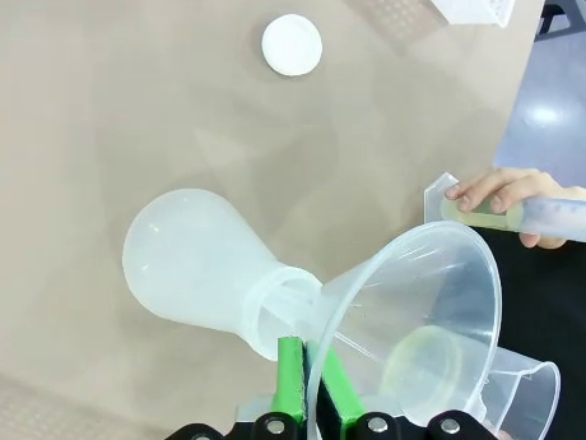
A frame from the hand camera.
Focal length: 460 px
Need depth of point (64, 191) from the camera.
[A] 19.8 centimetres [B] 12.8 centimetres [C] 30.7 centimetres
[C] 30.7 centimetres
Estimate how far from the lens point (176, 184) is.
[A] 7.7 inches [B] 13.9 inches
[B] 13.9 inches
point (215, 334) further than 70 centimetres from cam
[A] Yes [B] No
[B] No
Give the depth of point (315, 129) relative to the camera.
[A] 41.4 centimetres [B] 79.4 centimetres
[A] 41.4 centimetres
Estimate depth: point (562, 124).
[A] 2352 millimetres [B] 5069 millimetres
[A] 2352 millimetres
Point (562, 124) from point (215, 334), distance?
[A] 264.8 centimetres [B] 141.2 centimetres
[A] 264.8 centimetres
